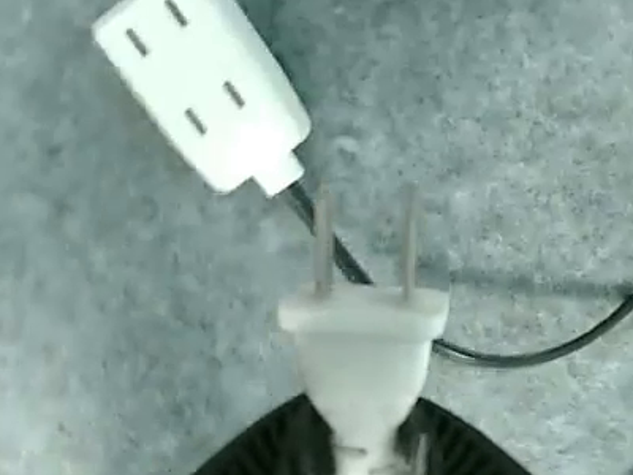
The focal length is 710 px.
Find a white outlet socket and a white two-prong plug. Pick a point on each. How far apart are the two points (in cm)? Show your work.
White outlet socket: pixel (204, 75), depth ≈ 16.8 cm
White two-prong plug: pixel (363, 357), depth ≈ 11.3 cm
Offset in the image plane ≈ 7.2 cm
Depth offset = 16.8 - 11.3 = 5.5 cm
Total distance = √(offset in the image plane² + depth offset²) = √(7.2² + 5.5²) = 9.1 cm
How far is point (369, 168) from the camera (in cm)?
19.6
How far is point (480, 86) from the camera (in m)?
0.193
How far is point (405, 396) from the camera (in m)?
0.114
